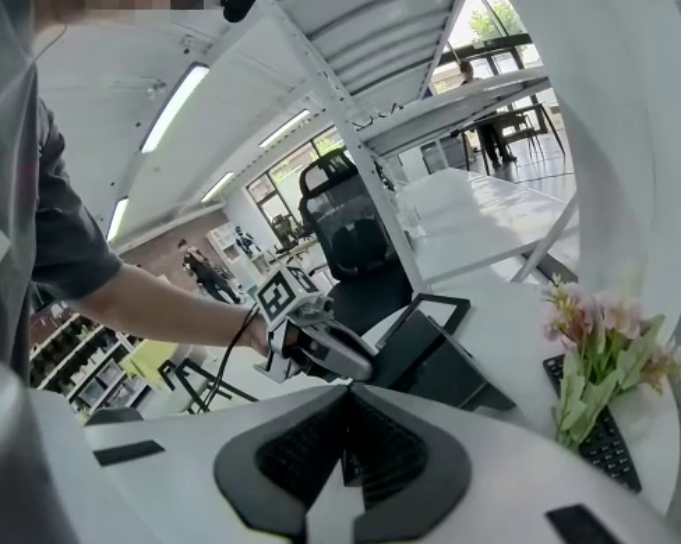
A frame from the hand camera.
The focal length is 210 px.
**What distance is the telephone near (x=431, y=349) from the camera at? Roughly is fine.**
20cm

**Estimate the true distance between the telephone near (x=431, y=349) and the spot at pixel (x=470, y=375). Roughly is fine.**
5cm

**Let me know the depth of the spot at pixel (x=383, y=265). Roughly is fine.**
114cm

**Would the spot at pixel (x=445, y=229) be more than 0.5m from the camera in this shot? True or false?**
true

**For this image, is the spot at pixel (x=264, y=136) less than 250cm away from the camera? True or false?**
false

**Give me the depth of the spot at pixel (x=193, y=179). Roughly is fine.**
385cm

